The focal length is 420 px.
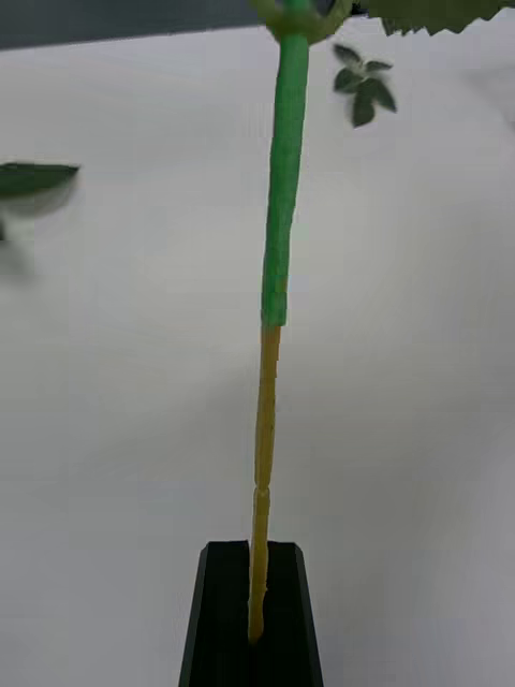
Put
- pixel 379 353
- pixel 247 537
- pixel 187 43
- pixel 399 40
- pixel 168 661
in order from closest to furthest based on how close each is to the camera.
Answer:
pixel 168 661, pixel 247 537, pixel 379 353, pixel 187 43, pixel 399 40

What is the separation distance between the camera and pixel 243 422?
0.31 m

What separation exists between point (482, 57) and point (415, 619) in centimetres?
88.4

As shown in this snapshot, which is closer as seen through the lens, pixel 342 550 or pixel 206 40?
pixel 342 550

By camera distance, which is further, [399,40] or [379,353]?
[399,40]

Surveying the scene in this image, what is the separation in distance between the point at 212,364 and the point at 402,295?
0.22 m

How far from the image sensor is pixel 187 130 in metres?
0.42

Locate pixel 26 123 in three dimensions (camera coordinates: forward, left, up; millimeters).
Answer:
(356, 196, 188)

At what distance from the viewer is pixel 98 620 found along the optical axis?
233 mm

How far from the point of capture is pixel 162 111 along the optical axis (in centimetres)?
41.6

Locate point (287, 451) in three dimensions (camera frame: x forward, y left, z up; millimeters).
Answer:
(313, -24, -80)

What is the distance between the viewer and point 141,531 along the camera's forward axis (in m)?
0.26

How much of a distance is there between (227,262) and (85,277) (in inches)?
4.63

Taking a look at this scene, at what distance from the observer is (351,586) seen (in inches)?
11.35

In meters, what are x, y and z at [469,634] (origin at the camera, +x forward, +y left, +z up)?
(0.302, -0.156, -0.212)

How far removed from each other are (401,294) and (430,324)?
41mm

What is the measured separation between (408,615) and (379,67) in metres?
0.65

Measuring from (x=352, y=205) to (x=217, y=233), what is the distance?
0.17 m

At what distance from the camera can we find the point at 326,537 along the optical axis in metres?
0.30

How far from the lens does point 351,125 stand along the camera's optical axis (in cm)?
51.6

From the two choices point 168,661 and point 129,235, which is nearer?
point 168,661

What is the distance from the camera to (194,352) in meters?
0.32

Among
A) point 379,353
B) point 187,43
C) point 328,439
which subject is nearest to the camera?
point 328,439
